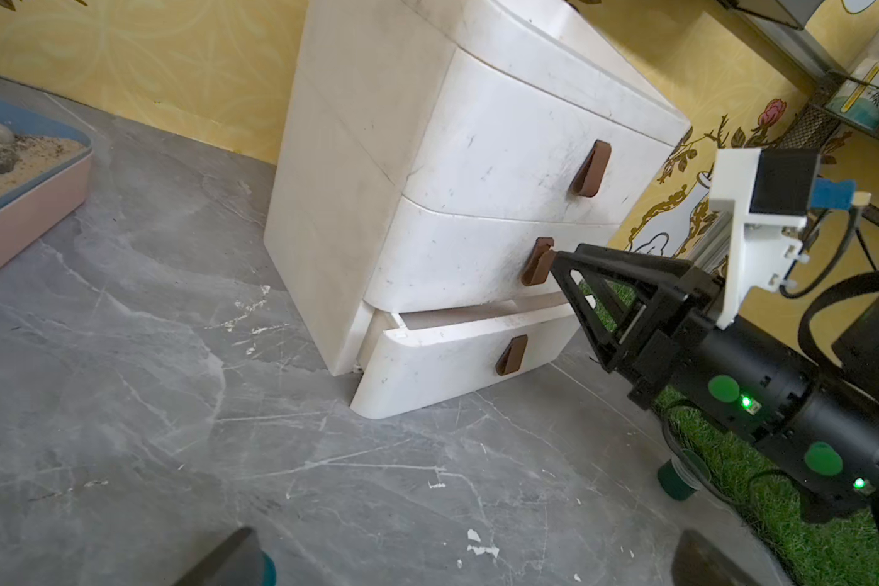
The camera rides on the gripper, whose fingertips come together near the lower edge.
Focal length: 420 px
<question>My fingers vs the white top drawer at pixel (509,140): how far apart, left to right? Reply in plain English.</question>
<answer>My estimate is 28 mm right.</answer>
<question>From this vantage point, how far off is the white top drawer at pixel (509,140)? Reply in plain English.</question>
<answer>Around 245 mm.</answer>
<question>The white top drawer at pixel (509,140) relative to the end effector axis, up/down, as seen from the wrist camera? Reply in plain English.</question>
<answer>Looks like 62 mm up.</answer>
